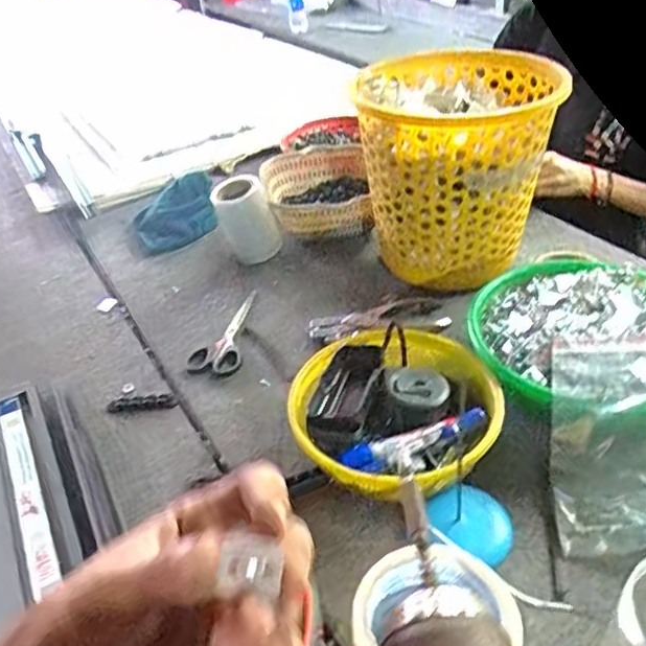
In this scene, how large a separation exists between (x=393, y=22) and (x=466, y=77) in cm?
189.0

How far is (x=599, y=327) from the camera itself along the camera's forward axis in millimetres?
583

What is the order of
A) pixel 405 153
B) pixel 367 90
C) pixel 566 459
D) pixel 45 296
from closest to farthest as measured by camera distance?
pixel 566 459
pixel 405 153
pixel 367 90
pixel 45 296

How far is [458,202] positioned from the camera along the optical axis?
28.27 inches

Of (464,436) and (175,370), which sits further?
(175,370)

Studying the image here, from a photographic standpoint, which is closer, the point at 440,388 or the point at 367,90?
the point at 440,388

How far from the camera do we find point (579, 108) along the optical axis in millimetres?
994

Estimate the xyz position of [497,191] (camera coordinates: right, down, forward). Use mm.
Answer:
(200, -150, 712)

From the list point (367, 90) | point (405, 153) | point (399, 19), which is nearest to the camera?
point (405, 153)

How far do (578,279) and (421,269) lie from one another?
0.20 metres

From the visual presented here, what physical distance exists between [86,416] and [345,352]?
0.990 ft

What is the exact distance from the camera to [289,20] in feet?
8.06

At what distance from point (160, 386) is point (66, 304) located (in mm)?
258

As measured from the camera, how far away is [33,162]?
155.4cm

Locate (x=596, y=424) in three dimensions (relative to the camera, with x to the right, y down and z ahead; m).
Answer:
(0.239, 0.089, 0.544)

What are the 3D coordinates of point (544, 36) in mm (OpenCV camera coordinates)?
(380, -493, 1065)

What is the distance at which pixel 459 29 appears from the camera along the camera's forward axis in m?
2.25

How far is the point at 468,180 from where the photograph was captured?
69.1 centimetres

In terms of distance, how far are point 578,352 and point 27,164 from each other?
1.40 meters

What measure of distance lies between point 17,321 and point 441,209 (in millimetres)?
607

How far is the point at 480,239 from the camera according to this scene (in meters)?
0.76

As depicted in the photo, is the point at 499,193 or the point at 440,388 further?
the point at 499,193

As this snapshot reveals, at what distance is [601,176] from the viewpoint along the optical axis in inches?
37.76
